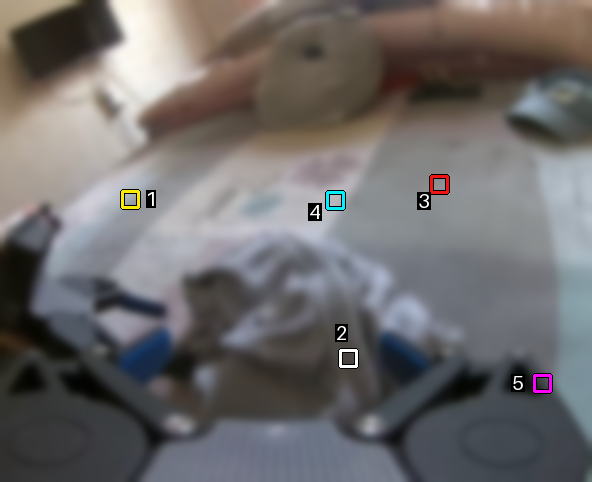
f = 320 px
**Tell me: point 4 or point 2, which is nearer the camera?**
point 2

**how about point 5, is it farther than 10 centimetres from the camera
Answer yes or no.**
no

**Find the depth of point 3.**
35.5 centimetres

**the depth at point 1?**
73.1 centimetres

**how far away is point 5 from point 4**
35.5 centimetres

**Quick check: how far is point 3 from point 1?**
69.3 centimetres

